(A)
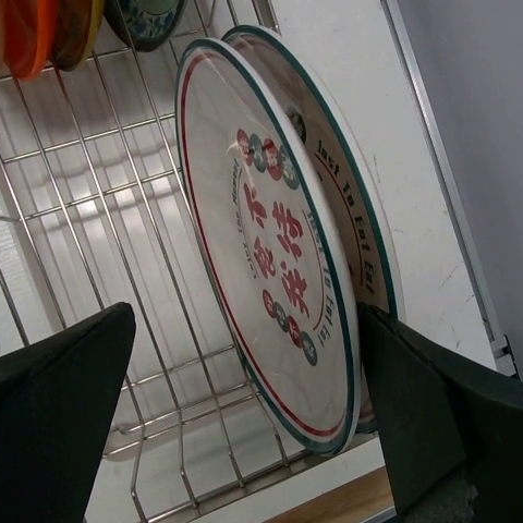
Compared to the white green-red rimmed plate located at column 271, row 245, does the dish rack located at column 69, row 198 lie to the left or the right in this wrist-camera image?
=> left
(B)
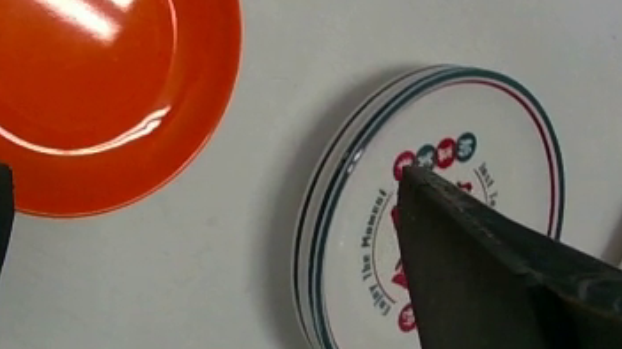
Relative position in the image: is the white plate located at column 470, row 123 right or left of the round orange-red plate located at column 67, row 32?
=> right
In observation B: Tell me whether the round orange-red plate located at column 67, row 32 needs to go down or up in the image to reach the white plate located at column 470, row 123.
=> down
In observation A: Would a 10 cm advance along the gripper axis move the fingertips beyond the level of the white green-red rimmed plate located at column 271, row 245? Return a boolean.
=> true
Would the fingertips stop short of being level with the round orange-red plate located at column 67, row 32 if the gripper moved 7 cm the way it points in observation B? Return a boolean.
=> true
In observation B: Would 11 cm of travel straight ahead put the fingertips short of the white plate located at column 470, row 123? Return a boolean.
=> true
